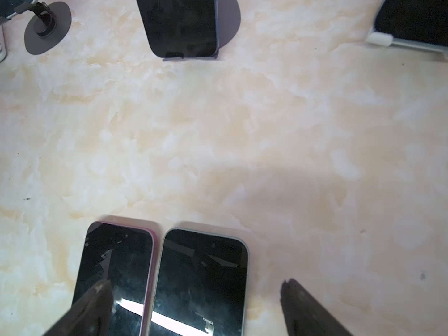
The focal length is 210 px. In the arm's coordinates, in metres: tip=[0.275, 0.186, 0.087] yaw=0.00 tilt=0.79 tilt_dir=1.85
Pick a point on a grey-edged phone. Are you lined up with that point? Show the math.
Grey-edged phone: pixel (203, 277)
Spot straight below the gripper: (217, 270)
Error right in the image ~ -0.011 m
Error up in the image ~ -0.006 m
Image right, in the arm's axes = (cos(yaw), sin(yaw)) = (cos(0.00), sin(0.00)) = (1.000, 0.000)
Image up, in the arm's axes = (-sin(yaw), cos(yaw)) = (0.000, 1.000)
Move = error right * image right + error up * image up = -0.011 * (1.000, 0.000) + (-0.006) * (0.000, 1.000) = (-0.011, -0.006) m
Target = tip + move = (0.275, 0.186) + (-0.011, -0.006) = (0.264, 0.180) m
Length of the move = sqrt((-0.011)**2 + (-0.006)**2) = 0.013 m
Lined up (within 0.02 m)? 0.013 < 0.02, so yes
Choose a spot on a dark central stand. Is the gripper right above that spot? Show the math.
Dark central stand: pixel (230, 14)
Spot straight below the gripper: (217, 270)
Error right in the image ~ 0.023 m
Error up in the image ~ 0.239 m
Image right, in the arm's axes = (cos(yaw), sin(yaw)) = (cos(0.00), sin(0.00)) = (1.000, 0.000)
Image up, in the arm's axes = (-sin(yaw), cos(yaw)) = (0.000, 1.000)
Move = error right * image right + error up * image up = 0.023 * (1.000, 0.000) + 0.239 * (0.000, 1.000) = (0.023, 0.239) m
Target = tip + move = (0.275, 0.186) + (0.023, 0.239) = (0.298, 0.425) m
Length of the move = sqrt(0.023**2 + 0.239**2) = 0.240 m
Lined up (within 0.02 m)? 0.240 >= 0.02, so no
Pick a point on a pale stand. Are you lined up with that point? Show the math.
Pale stand: pixel (378, 38)
Spot straight below the gripper: (217, 270)
Error right in the image ~ 0.132 m
Error up in the image ~ 0.157 m
Image right, in the arm's axes = (cos(yaw), sin(yaw)) = (cos(0.00), sin(0.00)) = (1.000, 0.000)
Image up, in the arm's axes = (-sin(yaw), cos(yaw)) = (0.000, 1.000)
Move = error right * image right + error up * image up = 0.132 * (1.000, 0.000) + 0.157 * (0.000, 1.000) = (0.132, 0.157) m
Target = tip + move = (0.275, 0.186) + (0.132, 0.157) = (0.407, 0.343) m
Length of the move = sqrt(0.132**2 + 0.157**2) = 0.205 m
Lined up (within 0.02 m)? 0.205 >= 0.02, so no
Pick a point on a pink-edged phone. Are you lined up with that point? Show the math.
Pink-edged phone: pixel (118, 270)
Spot straight below the gripper: (217, 270)
Error right in the image ~ -0.085 m
Error up in the image ~ -0.003 m
Image right, in the arm's axes = (cos(yaw), sin(yaw)) = (cos(0.00), sin(0.00)) = (1.000, 0.000)
Image up, in the arm's axes = (-sin(yaw), cos(yaw)) = (0.000, 1.000)
Move = error right * image right + error up * image up = -0.085 * (1.000, 0.000) + (-0.003) * (0.000, 1.000) = (-0.085, -0.003) m
Target = tip + move = (0.275, 0.186) + (-0.085, -0.003) = (0.190, 0.183) m
Length of the move = sqrt((-0.085)**2 + (-0.003)**2) = 0.085 m
Lined up (within 0.02 m)? 0.085 >= 0.02, so no
